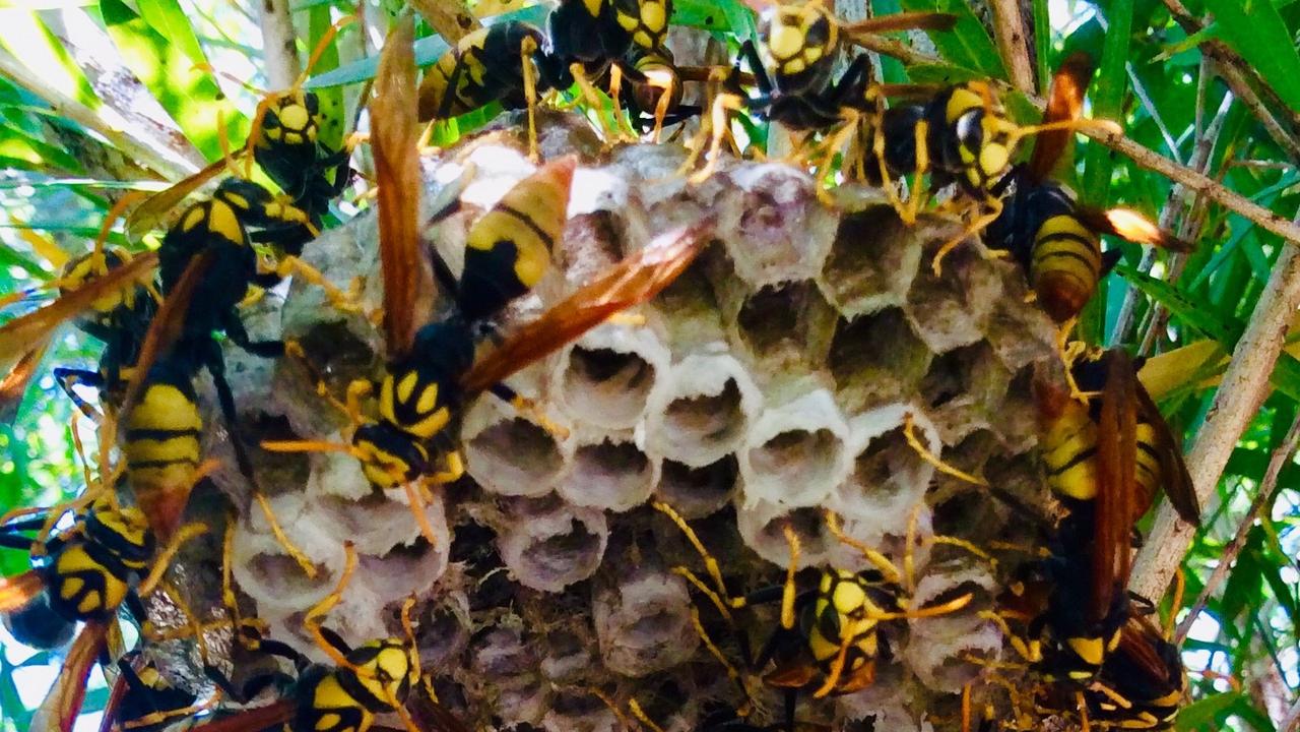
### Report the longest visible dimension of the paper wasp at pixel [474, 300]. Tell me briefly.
18 mm or so.

